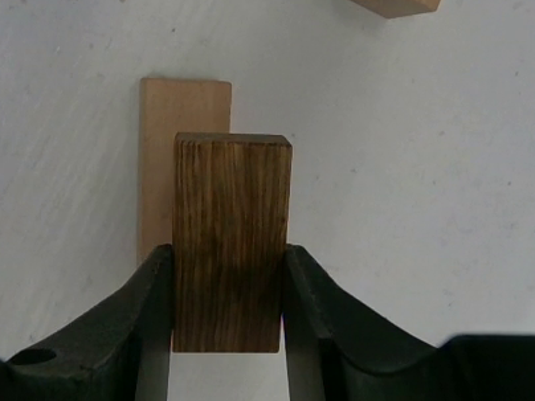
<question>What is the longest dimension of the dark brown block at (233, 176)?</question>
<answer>about 6.0 centimetres</answer>
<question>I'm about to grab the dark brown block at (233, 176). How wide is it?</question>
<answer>about 3.0 centimetres</answer>
